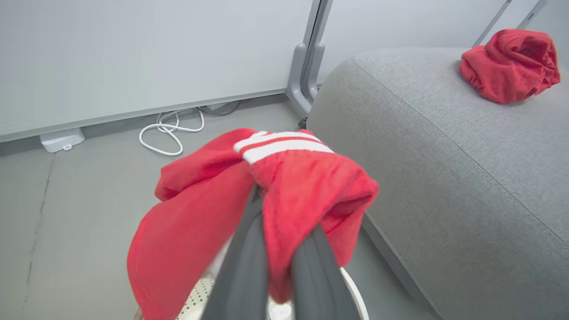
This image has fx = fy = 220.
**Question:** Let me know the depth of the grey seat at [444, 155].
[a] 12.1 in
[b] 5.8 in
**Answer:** a

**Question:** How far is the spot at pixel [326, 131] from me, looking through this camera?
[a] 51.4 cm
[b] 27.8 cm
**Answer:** a

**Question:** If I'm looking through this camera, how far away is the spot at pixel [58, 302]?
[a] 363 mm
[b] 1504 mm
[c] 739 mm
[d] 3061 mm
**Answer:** a

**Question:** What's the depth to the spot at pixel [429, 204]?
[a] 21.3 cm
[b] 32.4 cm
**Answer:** b

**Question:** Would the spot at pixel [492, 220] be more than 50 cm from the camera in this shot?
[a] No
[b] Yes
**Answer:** a

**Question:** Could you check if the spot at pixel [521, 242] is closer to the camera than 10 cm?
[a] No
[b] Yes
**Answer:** a

